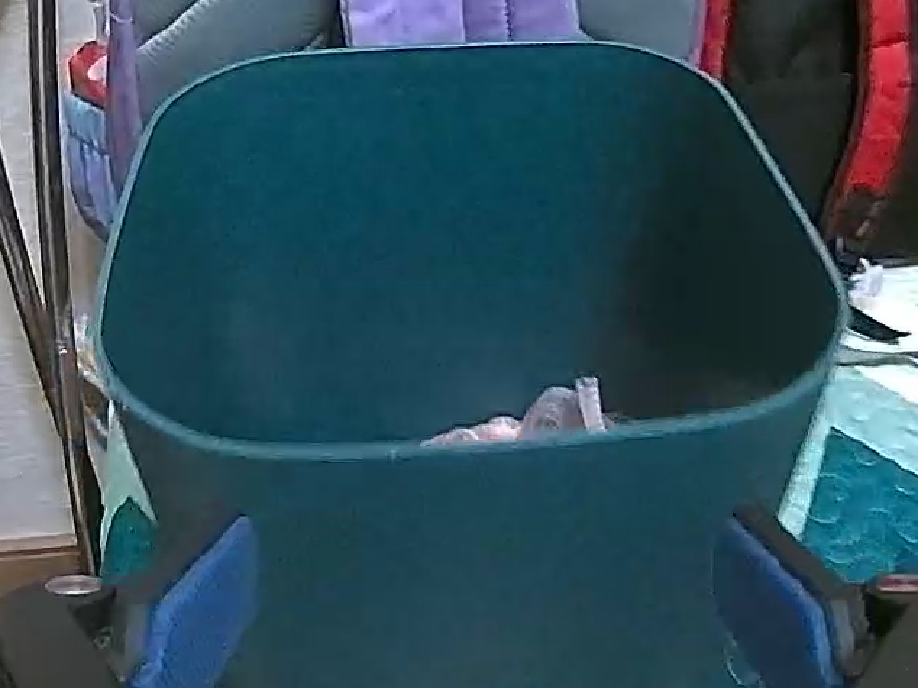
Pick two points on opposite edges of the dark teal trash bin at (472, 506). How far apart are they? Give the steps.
Physical size ≈ 18.6 cm
Edges: (128, 439), (804, 439)
Size in pixels = 804 - 128 = 676 px
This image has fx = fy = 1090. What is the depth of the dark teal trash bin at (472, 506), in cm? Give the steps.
Distance from the camera = focal length · physical size / size in pixels = 1090 · 18.6 / 676 = 30.0 cm
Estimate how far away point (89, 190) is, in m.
0.614
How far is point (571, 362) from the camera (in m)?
0.532
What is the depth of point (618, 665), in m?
0.356
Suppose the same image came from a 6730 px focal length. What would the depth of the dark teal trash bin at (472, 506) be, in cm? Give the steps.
Distance from the camera = focal length · physical size / size in pixels = 6730 · 18.6 / 676 = 185.2 cm
